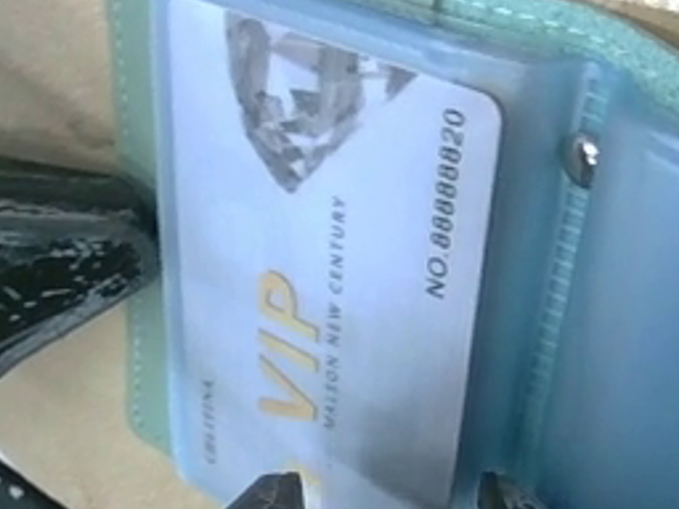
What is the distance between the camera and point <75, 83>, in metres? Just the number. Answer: 0.181
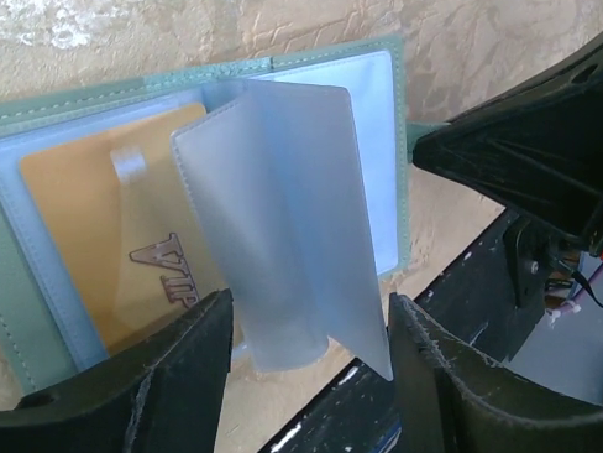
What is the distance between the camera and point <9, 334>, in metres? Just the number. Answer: 0.134
